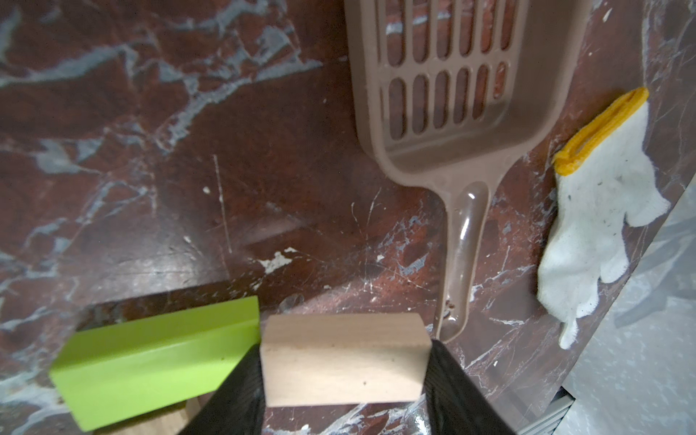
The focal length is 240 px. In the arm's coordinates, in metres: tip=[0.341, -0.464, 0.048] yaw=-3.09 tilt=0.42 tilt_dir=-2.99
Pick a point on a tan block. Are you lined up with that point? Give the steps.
Tan block: pixel (344, 358)
Going straight down, the gripper lands at: (346, 354)
Error right in the picture ≈ -0.004 m
Error up in the picture ≈ 0.009 m
Picture right, in the arm's axes = (cos(yaw), sin(yaw)) = (cos(-3.09), sin(-3.09)) = (-0.999, -0.052)
Picture up, in the arm's axes = (-sin(yaw), cos(yaw)) = (0.052, -0.999)
Move = error right * picture right + error up * picture up = -0.004 * (-0.999, -0.052) + 0.009 * (0.052, -0.999) = (0.004, -0.009) m
New position = tip + move = (0.341, -0.464) + (0.004, -0.009) = (0.345, -0.473) m
Length of the move = sqrt(0.004^2 + (-0.009)^2) = 0.010 m
Lined up (within 0.02 m)? 0.010 < 0.02, so yes
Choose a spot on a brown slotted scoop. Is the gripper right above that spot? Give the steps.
Brown slotted scoop: pixel (451, 94)
Going straight down, the gripper lands at: (346, 354)
Error right in the picture ≈ 0.062 m
Error up in the picture ≈ 0.087 m
Picture right, in the arm's axes = (cos(yaw), sin(yaw)) = (cos(-3.09), sin(-3.09)) = (-0.999, -0.052)
Picture up, in the arm's axes = (-sin(yaw), cos(yaw)) = (0.052, -0.999)
Move = error right * picture right + error up * picture up = 0.062 * (-0.999, -0.052) + 0.087 * (0.052, -0.999) = (-0.057, -0.090) m
New position = tip + move = (0.341, -0.464) + (-0.057, -0.090) = (0.284, -0.554) m
Length of the move = sqrt((-0.057)^2 + (-0.090)^2) = 0.107 m
Lined up (within 0.02 m)? 0.107 >= 0.02, so no
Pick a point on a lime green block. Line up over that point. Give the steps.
Lime green block: pixel (150, 358)
Going straight down, the gripper lands at: (346, 354)
Error right in the picture ≈ -0.065 m
Error up in the picture ≈ 0.010 m
Picture right, in the arm's axes = (cos(yaw), sin(yaw)) = (cos(-3.09), sin(-3.09)) = (-0.999, -0.052)
Picture up, in the arm's axes = (-sin(yaw), cos(yaw)) = (0.052, -0.999)
Move = error right * picture right + error up * picture up = -0.065 * (-0.999, -0.052) + 0.010 * (0.052, -0.999) = (0.065, -0.007) m
New position = tip + move = (0.341, -0.464) + (0.065, -0.007) = (0.406, -0.471) m
Length of the move = sqrt(0.065^2 + (-0.007)^2) = 0.065 m
Lined up before the move (within 0.02 m)? 0.065 >= 0.02, so no
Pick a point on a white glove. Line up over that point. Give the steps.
White glove: pixel (603, 210)
Going straight down, the gripper lands at: (346, 354)
Error right in the picture ≈ 0.205 m
Error up in the picture ≈ 0.016 m
Picture right, in the arm's axes = (cos(yaw), sin(yaw)) = (cos(-3.09), sin(-3.09)) = (-0.999, -0.052)
Picture up, in the arm's axes = (-sin(yaw), cos(yaw)) = (0.052, -0.999)
Move = error right * picture right + error up * picture up = 0.205 * (-0.999, -0.052) + 0.016 * (0.052, -0.999) = (-0.204, -0.027) m
New position = tip + move = (0.341, -0.464) + (-0.204, -0.027) = (0.137, -0.491) m
Length of the move = sqrt((-0.204)^2 + (-0.027)^2) = 0.206 m
Lined up before the move (within 0.02 m)? 0.206 >= 0.02, so no
